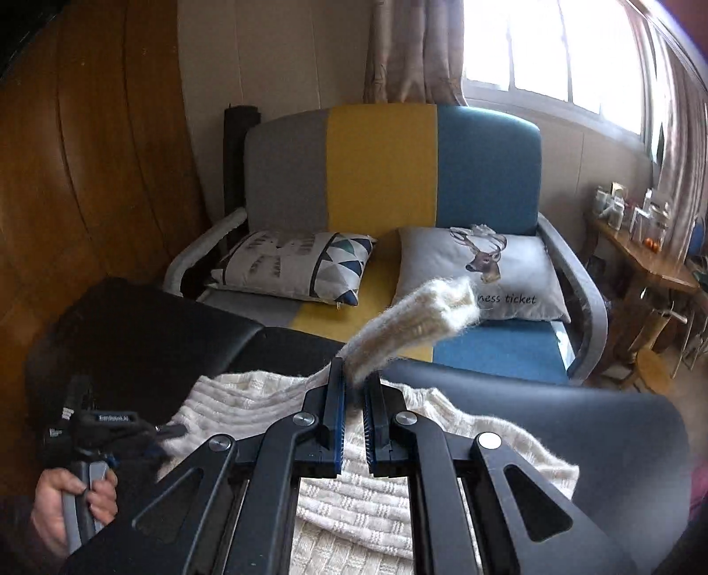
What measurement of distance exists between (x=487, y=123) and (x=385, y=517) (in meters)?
1.015

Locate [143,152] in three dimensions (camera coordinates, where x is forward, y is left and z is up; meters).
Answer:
(0.896, 0.994, 0.698)

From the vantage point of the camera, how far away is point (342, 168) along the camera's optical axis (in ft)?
2.861

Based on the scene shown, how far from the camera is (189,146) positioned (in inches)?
46.07

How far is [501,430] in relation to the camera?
0.270 meters

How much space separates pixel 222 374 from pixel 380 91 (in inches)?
41.28

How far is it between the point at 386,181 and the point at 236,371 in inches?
29.21

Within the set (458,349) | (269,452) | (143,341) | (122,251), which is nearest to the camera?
(269,452)

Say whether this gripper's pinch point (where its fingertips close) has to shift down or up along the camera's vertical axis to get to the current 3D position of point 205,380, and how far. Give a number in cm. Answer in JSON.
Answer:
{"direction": "down", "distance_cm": 9.0}

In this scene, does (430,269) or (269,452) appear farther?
(430,269)

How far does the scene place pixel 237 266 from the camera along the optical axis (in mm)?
838

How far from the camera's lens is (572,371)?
497 millimetres

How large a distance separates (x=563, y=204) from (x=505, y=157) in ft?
1.639

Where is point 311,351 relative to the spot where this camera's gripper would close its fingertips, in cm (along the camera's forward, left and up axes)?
(30.3, 6.2, -5.2)

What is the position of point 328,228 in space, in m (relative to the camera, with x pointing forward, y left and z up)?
(0.986, 0.076, 0.254)

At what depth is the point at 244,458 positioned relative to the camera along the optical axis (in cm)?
6.3

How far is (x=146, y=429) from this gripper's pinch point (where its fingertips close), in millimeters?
244

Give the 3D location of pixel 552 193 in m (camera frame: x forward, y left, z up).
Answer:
(0.900, -0.908, 0.460)

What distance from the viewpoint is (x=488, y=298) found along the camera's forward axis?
675 mm

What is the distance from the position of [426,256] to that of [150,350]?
29.21 inches

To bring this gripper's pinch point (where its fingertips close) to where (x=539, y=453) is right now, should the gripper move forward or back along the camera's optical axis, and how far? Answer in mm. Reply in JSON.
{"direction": "forward", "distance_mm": 105}

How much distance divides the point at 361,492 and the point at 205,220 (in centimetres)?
165.5

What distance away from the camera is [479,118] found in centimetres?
67.8

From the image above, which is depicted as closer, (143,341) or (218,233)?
(143,341)

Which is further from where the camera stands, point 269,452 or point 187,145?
point 187,145

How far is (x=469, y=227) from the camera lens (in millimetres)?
839

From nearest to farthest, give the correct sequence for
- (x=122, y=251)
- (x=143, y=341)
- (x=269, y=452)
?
(x=269, y=452), (x=143, y=341), (x=122, y=251)
